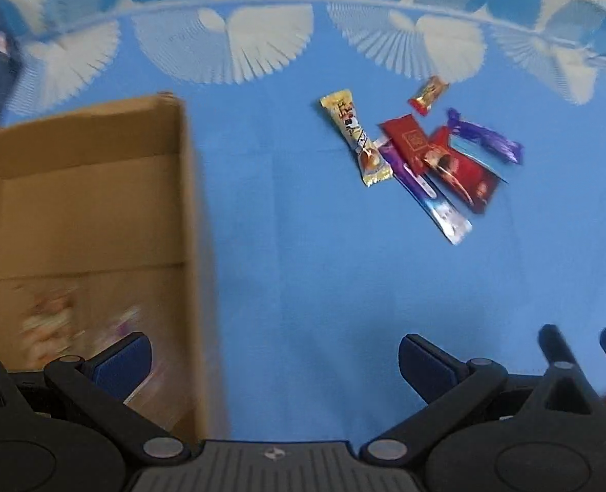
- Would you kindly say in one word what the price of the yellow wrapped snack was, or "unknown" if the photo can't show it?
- Unknown
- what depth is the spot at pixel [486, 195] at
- 46 centimeters.
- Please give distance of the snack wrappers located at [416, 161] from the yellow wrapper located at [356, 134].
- 8 centimeters.
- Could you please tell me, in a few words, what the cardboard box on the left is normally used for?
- Storing or carrying things
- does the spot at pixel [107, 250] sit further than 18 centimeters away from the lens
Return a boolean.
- True
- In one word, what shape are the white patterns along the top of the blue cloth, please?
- Fan
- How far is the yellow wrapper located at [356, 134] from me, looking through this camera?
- 43 centimeters.
